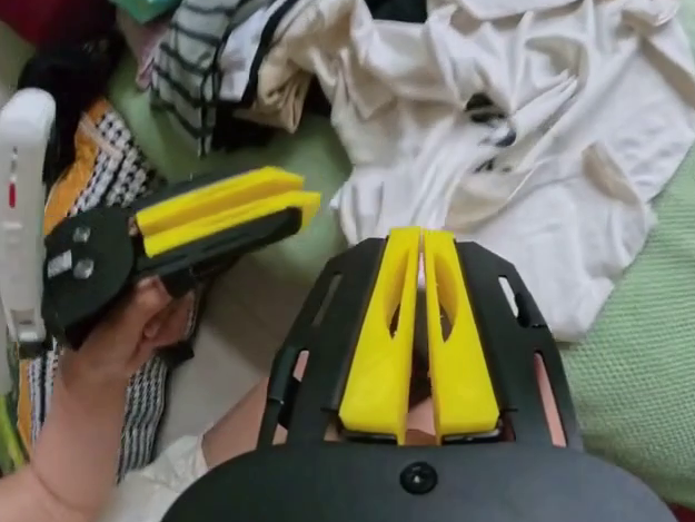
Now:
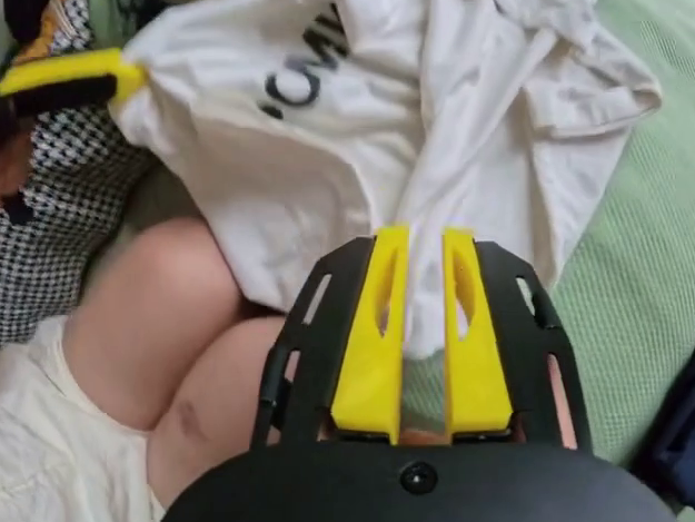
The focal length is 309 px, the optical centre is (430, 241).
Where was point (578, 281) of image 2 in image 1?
[679, 289]
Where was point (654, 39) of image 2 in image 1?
[678, 60]
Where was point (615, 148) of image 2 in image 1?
[679, 173]
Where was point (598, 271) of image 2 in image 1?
[691, 276]
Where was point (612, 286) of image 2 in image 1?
out of view
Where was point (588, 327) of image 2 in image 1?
[694, 323]
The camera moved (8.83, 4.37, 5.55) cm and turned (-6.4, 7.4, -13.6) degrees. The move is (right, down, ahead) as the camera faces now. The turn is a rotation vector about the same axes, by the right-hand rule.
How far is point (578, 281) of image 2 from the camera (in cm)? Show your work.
Same point in image 1: (679, 289)
Lens distortion: too large to triangulate
Depth ≈ 26.1 cm
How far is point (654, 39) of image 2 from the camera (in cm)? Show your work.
Same point in image 1: (678, 60)
Lens distortion: too large to triangulate
Depth ≈ 28.2 cm
